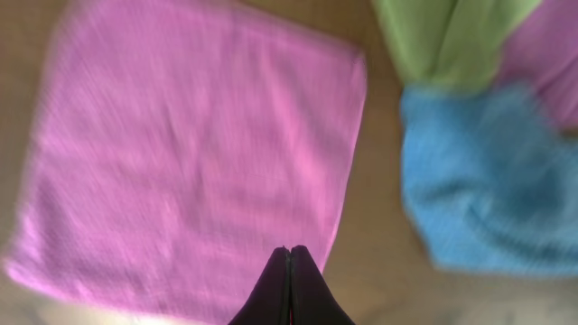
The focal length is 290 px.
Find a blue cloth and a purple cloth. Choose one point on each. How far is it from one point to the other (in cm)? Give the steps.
Blue cloth: at (490, 162), depth ≈ 28.5 cm
Purple cloth: at (203, 97), depth ≈ 27.6 cm
Difference in the image plane ≈ 28.5 cm
Depth difference = 28.5 - 27.6 = 0.9 cm
Total distance = √(difference in the image plane² + depth difference²) = √(28.5² + 0.9²) = 28.5 cm
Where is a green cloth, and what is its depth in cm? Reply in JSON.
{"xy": [446, 34], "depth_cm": 28.7}
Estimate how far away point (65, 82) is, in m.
0.261
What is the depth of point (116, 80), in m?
0.266
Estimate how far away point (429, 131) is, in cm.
29.3
